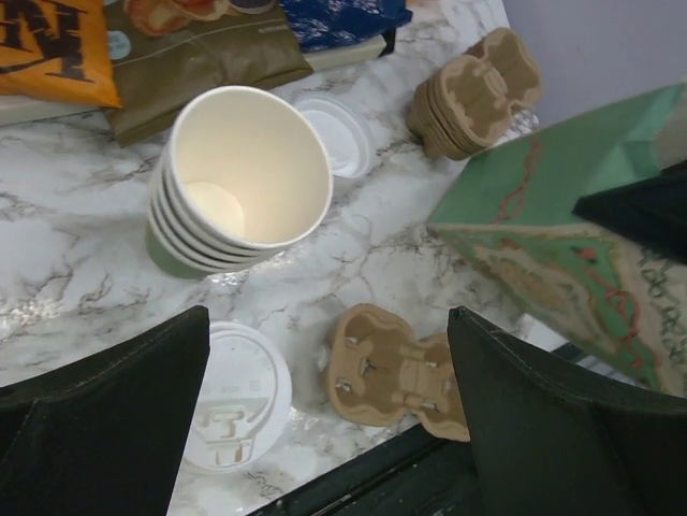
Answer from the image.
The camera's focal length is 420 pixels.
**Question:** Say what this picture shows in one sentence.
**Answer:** A gripper's dark fingers reach over a marble-patterned surface holding stacked paper cups, plastic lids, cardboard cup carriers and some packets.

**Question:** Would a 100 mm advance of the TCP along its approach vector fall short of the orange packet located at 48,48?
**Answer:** Yes.

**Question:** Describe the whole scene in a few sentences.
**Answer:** A white marble-patterned surface holds a tilted stack of paper cups, white plastic lids and brown molded cup carriers. Colorful packets lie along the top edge, and a green object with red markings stands at the right. Two dark gripper fingers come in from the bottom corners.

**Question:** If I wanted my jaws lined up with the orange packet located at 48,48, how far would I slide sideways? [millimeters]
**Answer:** Left by 192 mm.

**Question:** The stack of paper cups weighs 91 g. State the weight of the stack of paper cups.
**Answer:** The stack of paper cups weighs 91 g.

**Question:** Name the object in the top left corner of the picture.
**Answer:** An orange packet with dark lettering

